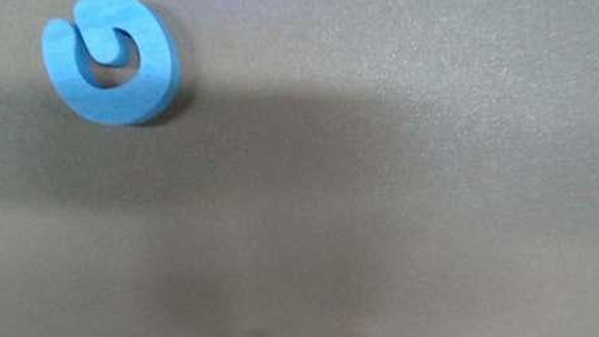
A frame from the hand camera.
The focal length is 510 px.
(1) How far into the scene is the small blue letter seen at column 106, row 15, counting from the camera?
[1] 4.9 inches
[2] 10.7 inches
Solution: 1
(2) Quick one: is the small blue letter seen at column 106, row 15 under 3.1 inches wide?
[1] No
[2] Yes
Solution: 2
